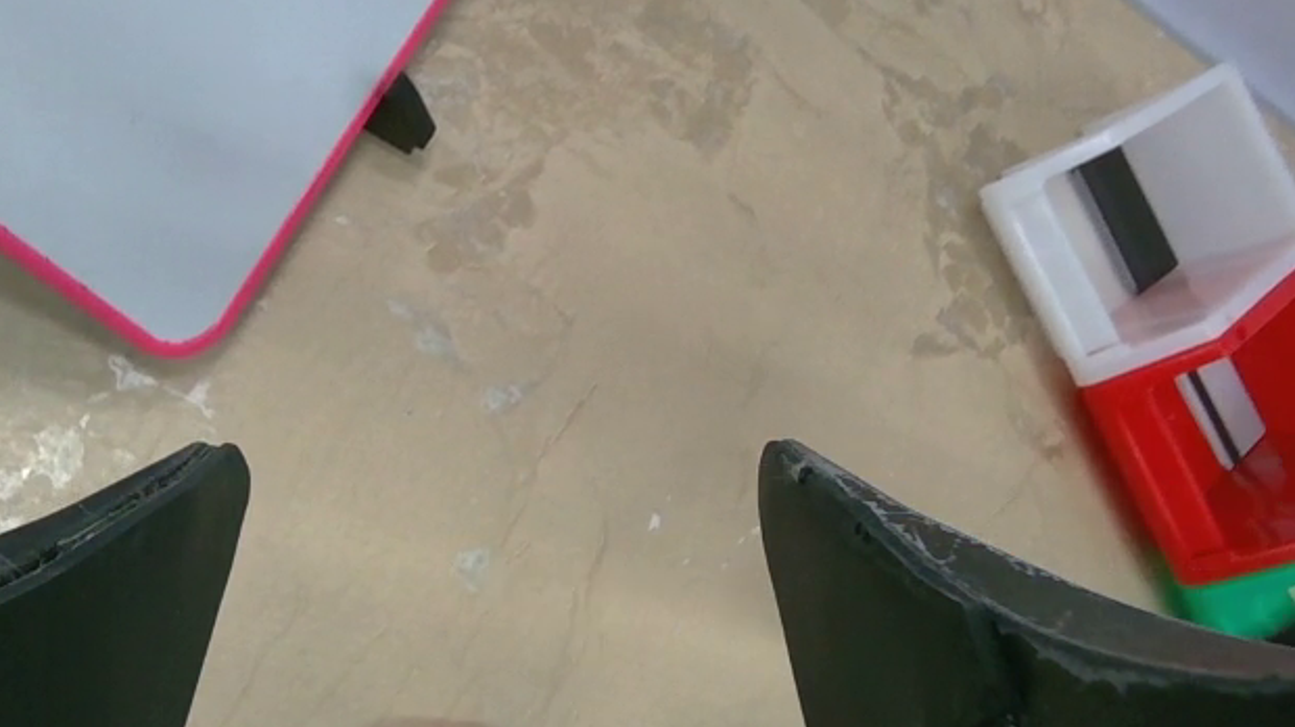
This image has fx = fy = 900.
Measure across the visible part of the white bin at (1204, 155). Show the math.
Actual size ≈ 12.5 cm
Edges: (1100, 121), (1213, 337)
Apparent size = √((1213 − 1100)² + (337 − 121)²) = 244 px
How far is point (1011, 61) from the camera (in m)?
0.56
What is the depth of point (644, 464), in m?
0.39
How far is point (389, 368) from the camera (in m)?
0.36
